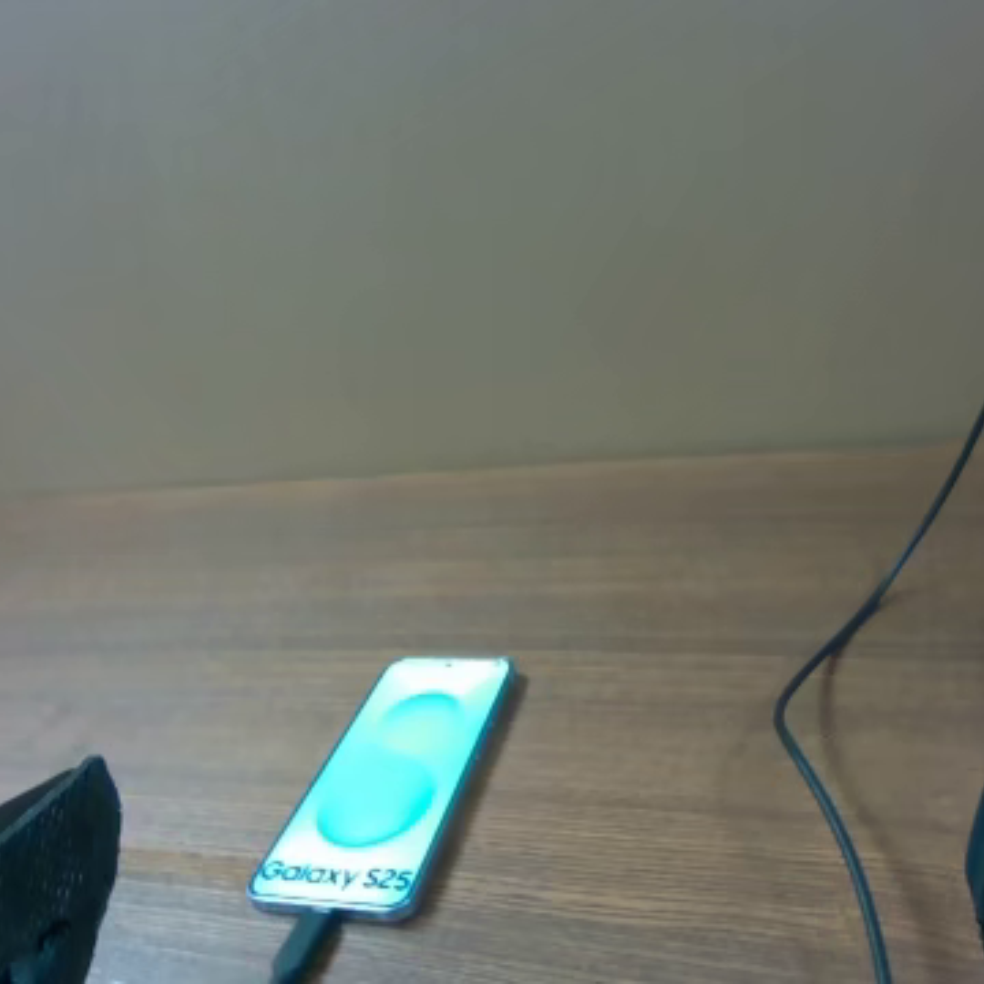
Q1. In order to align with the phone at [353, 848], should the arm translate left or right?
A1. left

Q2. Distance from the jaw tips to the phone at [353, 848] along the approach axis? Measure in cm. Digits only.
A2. 17.9

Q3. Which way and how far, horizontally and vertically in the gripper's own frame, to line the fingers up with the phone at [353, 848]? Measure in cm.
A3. 7.4 left, then 19.5 down

